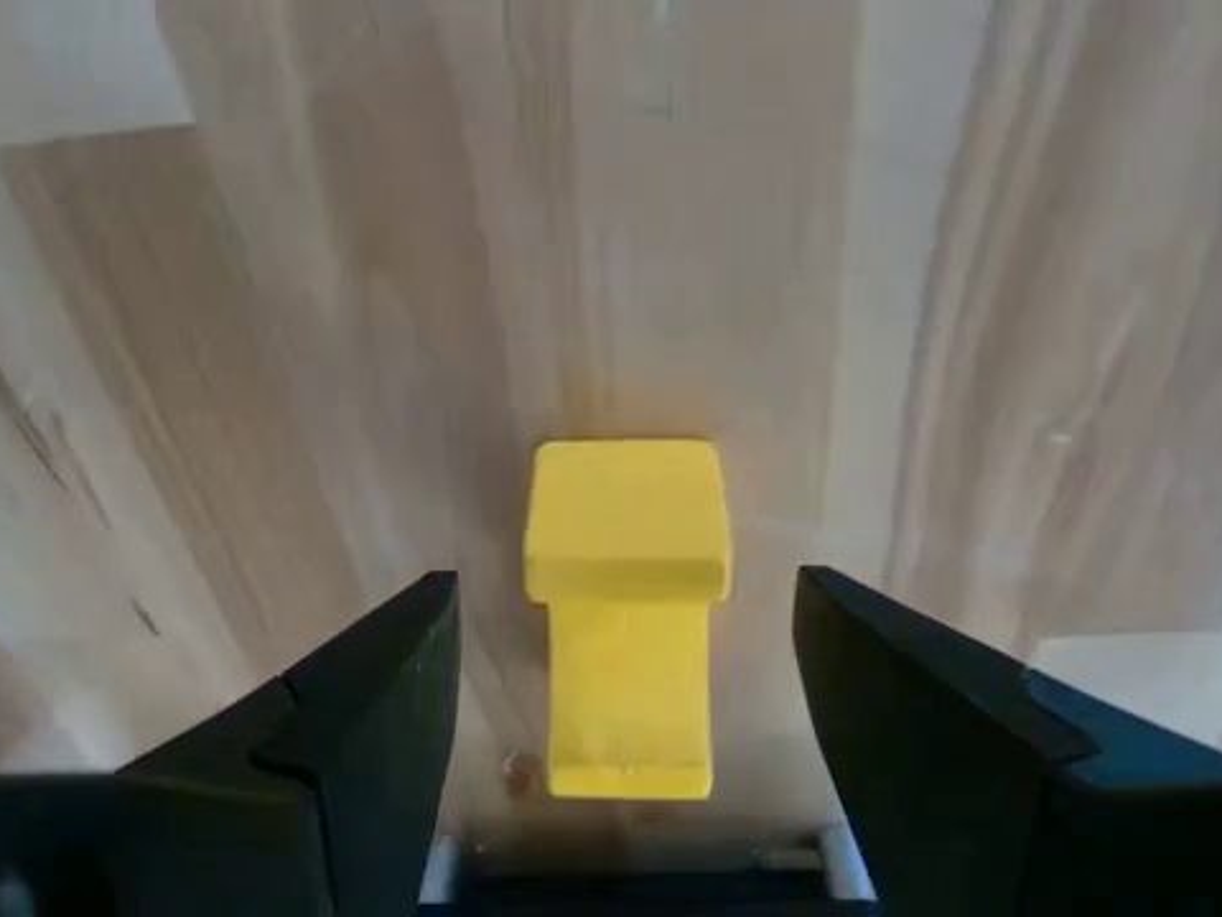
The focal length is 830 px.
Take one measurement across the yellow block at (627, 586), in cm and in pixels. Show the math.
Physical span ≈ 6.4 cm
Edge pixels: (627, 441), (627, 796)
Span in pixels = 796 - 441 = 355 px
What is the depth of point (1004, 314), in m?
0.124
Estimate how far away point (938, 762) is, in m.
0.072
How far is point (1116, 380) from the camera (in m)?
0.130
